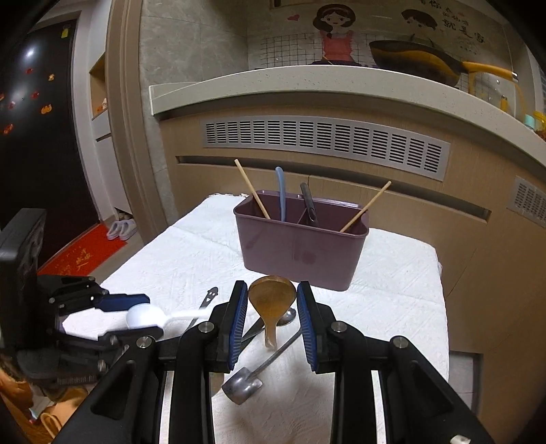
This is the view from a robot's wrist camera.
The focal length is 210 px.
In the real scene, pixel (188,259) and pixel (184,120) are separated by 419 mm, point to point.
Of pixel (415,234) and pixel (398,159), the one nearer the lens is pixel (398,159).
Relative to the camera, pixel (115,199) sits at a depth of 1430 mm.
